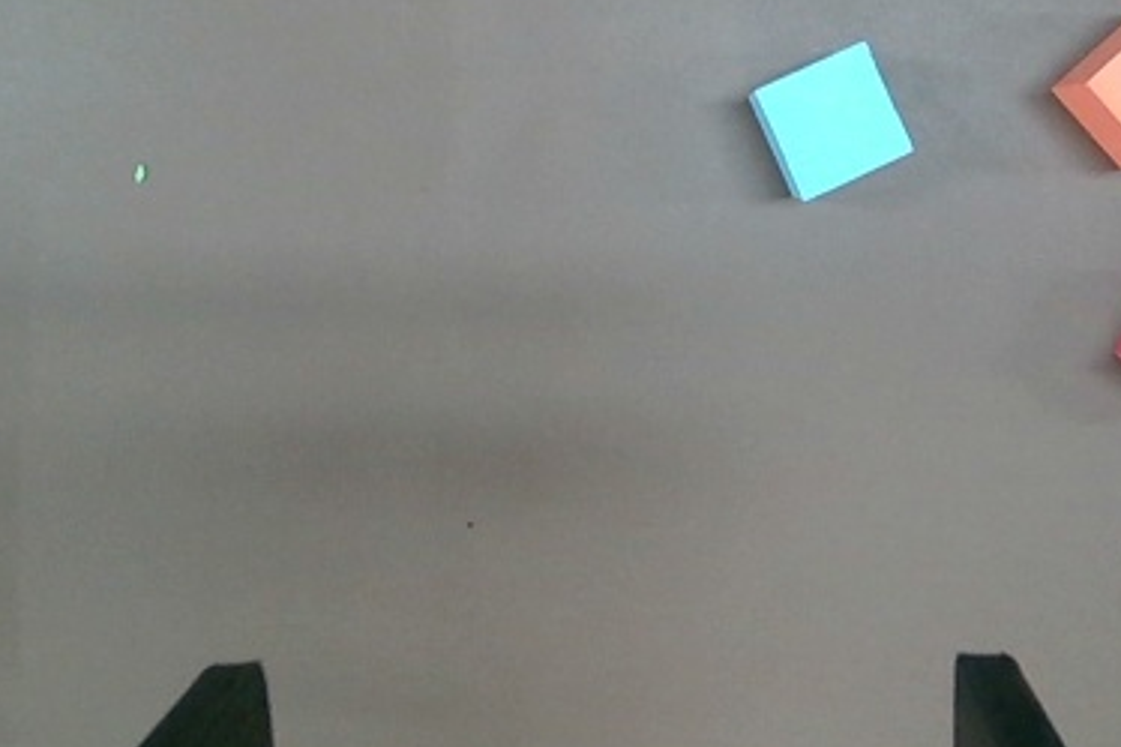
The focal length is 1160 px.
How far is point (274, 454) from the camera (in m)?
0.639
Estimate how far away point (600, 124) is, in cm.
62.3
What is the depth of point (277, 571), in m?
0.645
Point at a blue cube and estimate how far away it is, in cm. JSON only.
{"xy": [834, 118], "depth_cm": 56.5}
